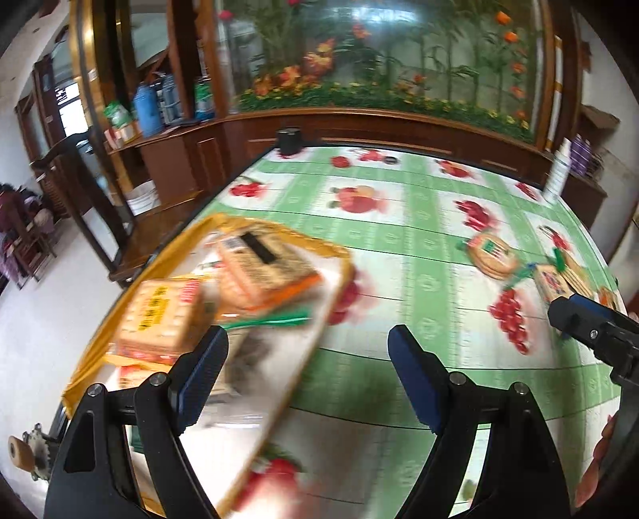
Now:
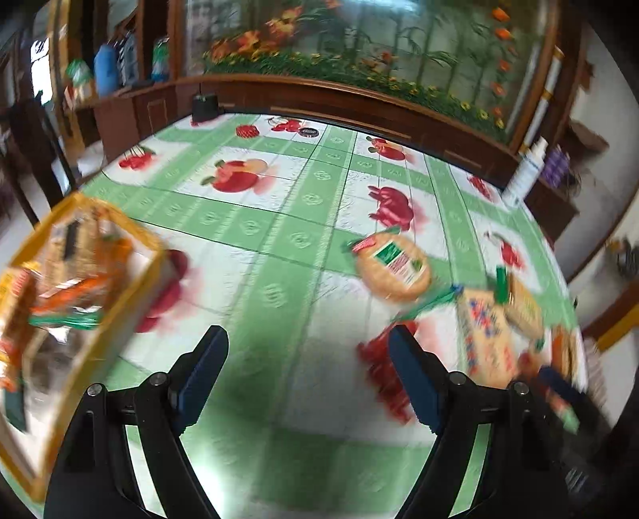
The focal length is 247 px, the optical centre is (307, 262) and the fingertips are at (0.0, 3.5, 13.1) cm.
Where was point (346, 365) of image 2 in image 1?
[485, 322]
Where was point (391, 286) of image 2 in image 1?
[498, 267]
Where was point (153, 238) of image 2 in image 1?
[335, 246]
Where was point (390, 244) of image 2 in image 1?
[488, 240]
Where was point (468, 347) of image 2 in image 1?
[547, 303]
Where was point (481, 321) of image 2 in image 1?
[552, 285]
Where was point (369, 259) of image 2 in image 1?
[479, 252]
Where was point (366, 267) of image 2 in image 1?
[477, 258]
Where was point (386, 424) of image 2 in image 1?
[517, 357]
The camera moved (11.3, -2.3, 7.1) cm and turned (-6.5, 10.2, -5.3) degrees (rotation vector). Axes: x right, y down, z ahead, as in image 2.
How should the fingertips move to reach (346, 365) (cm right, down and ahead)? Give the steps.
Same point in image 1: (485, 322)
Lens distortion: too large to triangulate
Depth ≈ 16.7 cm
Right of the camera ≈ 2.8 cm
Down from the camera ≈ 7.5 cm
From the fingertips = (right, down, depth) − fingertips = (2.8, 7.5, 16.7) − (0.0, 3.5, 13.1) = (2.8, 4.0, 3.6) cm
If I closed now, would that point be between the fingertips? no
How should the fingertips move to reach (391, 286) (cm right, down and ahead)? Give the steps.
Same point in image 1: (498, 267)
Lens distortion: too large to triangulate
Depth ≈ 19.4 cm
Right of the camera ≈ 6.9 cm
Down from the camera ≈ 2.0 cm
From the fingertips = (right, down, depth) − fingertips = (6.9, 2.0, 19.4) − (0.0, 3.5, 13.1) = (6.9, -1.5, 6.3) cm
If I closed now, would that point be between the fingertips? no
